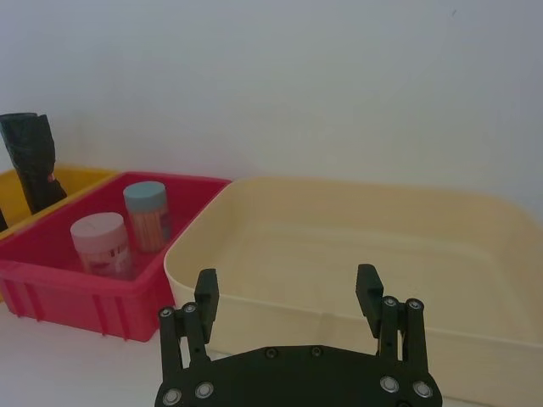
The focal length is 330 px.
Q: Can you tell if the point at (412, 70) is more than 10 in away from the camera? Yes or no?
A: Yes
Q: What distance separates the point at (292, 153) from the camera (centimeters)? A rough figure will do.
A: 47 cm
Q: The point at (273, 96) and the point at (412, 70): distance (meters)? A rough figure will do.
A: 0.17 m
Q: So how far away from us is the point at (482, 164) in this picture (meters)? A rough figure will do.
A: 0.40 m
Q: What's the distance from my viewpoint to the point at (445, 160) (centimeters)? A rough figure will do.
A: 41 cm
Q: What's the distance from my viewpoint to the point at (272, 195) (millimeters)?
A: 472 mm
